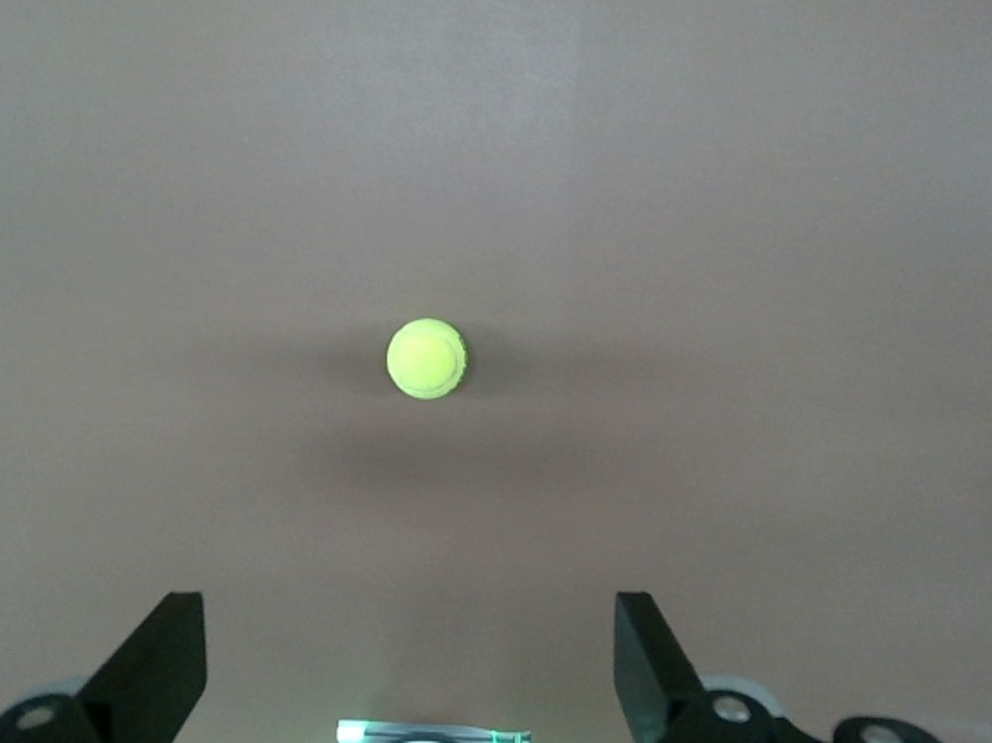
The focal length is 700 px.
(1) How far is the yellow-green tennis ball at (427, 349) beyond where the jaws currently end, along the gripper axis?
Solution: 401mm.
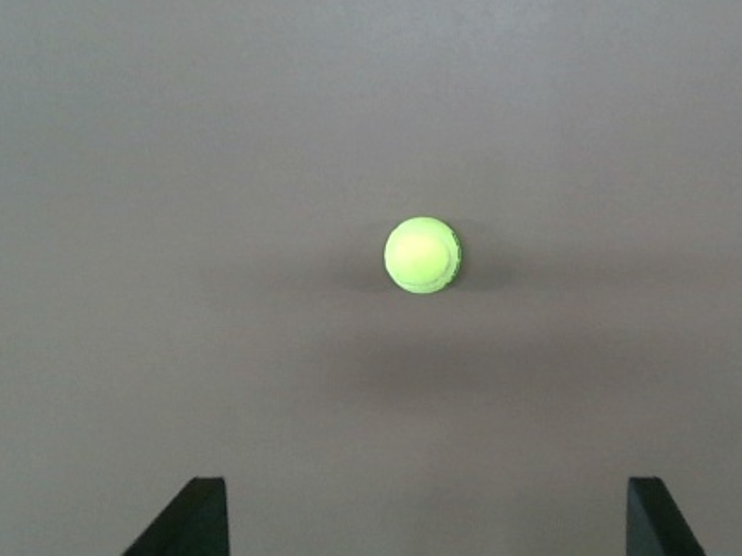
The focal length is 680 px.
(2) How far is the yellow-green tennis ball at (421, 249) beyond where the jaws currently end, along the gripper axis?
Solution: 414mm.
